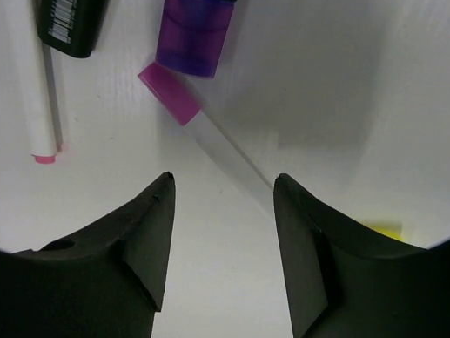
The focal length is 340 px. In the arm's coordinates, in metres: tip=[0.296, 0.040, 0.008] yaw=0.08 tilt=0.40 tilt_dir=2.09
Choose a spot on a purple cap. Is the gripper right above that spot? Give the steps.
Purple cap: at (195, 19)
Where the gripper would land: (232, 153)
Gap right in the picture: about -0.012 m
Gap up in the picture: about 0.066 m
Picture right, in the arm's axes = (cos(yaw), sin(yaw)) = (cos(0.08), sin(0.08)) = (0.997, 0.080)
Picture up, in the arm's axes = (-sin(yaw), cos(yaw)) = (-0.080, 0.997)
Move = gap right * picture right + gap up * picture up = -0.012 * (0.997, 0.080) + 0.066 * (-0.080, 0.997) = (-0.017, 0.065) m
Target = tip + move = (0.296, 0.040) + (-0.017, 0.065) = (0.279, 0.105) m
Distance to move = sqrt((-0.017)^2 + 0.065^2) = 0.067 m
Lined up (within 0.02 m)? 0.067 >= 0.02, so no
